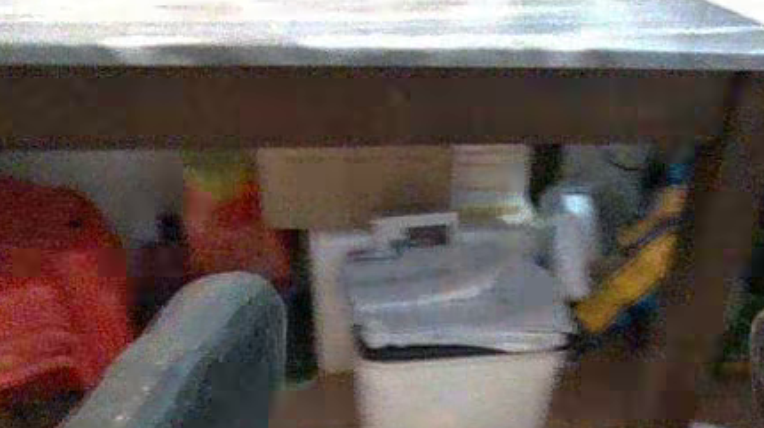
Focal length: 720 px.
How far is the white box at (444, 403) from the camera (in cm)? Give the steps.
True size: about 28.5 cm
Endpoints: (358, 406), (550, 401)
Apparent size = sqrt((550 - 358)^2 + (406 - 401)^2) = 192 px
Distance = focal length * true size / apparent size = 720 * 28.5 / 192 = 106.9 cm
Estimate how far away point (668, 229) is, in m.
1.016
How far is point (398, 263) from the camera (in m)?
1.079
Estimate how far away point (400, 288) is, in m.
1.026
